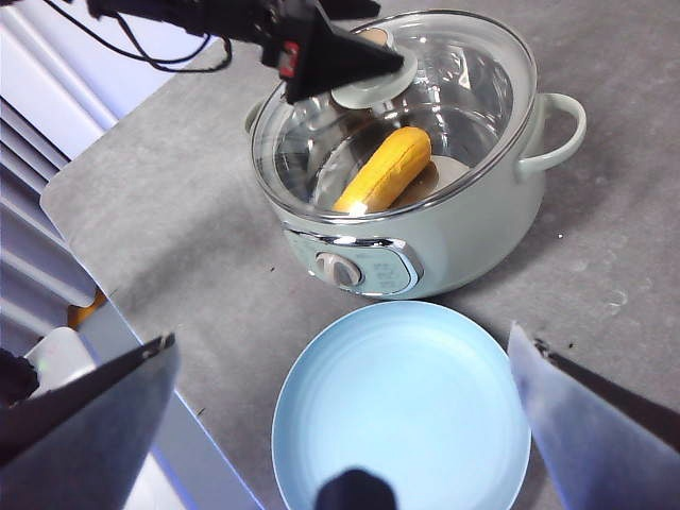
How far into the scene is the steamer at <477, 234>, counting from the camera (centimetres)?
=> 36.5
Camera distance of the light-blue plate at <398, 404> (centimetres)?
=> 39.2
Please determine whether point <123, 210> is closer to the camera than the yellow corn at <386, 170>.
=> No.
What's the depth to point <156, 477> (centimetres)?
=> 44.4
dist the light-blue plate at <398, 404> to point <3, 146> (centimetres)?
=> 137.9
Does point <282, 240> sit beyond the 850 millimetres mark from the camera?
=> No.
